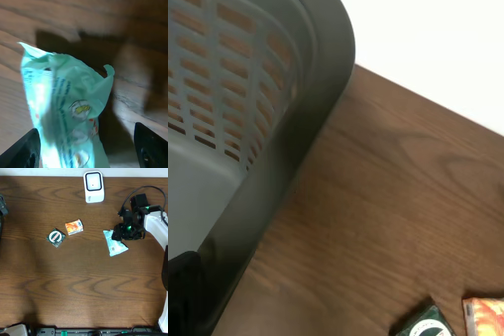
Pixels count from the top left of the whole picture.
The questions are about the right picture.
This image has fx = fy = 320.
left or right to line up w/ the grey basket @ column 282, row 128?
Left, as far as I can tell.
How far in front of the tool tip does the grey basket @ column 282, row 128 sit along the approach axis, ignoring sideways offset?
Something like 0.058 meters.
